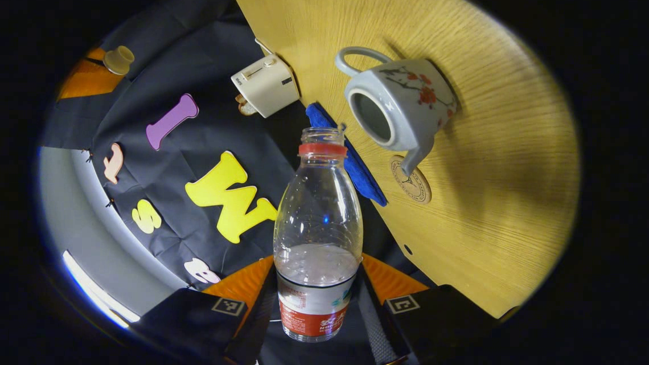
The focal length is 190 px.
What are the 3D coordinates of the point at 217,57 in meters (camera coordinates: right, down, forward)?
(-0.400, -0.541, 0.439)

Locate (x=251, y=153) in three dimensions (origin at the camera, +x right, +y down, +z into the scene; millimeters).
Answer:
(-253, -116, 595)

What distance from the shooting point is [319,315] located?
0.298 ft

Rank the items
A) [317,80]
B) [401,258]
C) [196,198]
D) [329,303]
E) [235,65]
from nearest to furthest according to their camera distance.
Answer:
1. [329,303]
2. [317,80]
3. [235,65]
4. [196,198]
5. [401,258]

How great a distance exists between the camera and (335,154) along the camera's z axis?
0.329ft

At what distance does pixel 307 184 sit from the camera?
0.100 meters

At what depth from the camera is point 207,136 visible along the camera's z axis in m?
0.576

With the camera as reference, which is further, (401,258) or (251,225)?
(401,258)

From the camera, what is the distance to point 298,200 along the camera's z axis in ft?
0.323

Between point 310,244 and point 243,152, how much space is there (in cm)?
59.4

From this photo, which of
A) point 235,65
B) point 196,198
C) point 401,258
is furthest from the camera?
point 401,258

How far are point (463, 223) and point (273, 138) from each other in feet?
1.932

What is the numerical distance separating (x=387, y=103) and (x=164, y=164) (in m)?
0.898

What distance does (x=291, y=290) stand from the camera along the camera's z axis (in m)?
0.091

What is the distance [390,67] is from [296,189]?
98 millimetres

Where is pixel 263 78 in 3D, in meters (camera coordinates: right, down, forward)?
(-0.151, -0.297, 0.369)

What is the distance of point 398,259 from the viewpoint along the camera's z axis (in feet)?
2.436

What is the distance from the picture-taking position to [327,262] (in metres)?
0.092

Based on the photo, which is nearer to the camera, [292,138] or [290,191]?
[290,191]

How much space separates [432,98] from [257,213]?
659mm

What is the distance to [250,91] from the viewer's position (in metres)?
0.374

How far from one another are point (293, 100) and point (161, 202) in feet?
2.642

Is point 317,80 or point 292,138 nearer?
point 317,80
